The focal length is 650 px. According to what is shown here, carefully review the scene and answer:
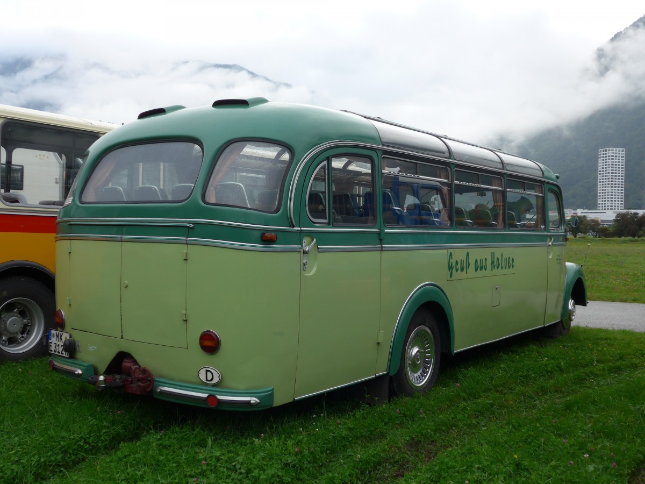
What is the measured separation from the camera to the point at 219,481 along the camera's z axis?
4.10m

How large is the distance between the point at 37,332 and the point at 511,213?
226 inches

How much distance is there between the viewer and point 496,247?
301 inches

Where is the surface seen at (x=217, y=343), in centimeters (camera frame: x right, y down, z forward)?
(-72, 70, 451)

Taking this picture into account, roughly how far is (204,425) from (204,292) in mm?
1200

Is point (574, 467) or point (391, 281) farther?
point (391, 281)

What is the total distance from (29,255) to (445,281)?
4.45 m

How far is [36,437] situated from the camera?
4652mm

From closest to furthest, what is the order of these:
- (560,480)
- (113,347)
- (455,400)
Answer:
1. (560,480)
2. (113,347)
3. (455,400)

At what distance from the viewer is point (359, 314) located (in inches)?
209

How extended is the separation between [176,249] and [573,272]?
7.15 meters

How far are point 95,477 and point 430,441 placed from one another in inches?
94.6

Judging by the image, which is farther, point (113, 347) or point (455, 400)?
point (455, 400)

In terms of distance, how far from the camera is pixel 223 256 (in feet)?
14.8

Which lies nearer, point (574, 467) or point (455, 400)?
point (574, 467)

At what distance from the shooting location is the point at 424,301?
20.4 ft

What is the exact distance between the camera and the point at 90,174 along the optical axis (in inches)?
223

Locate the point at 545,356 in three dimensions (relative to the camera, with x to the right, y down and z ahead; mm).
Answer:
(2720, 1395, 7984)

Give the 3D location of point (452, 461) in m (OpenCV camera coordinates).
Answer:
(0.88, 1.49, 4.44)

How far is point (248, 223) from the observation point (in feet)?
14.8

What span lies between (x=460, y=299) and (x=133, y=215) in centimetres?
356

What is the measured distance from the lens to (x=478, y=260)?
23.7 ft

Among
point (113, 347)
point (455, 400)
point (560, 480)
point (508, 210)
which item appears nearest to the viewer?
point (560, 480)
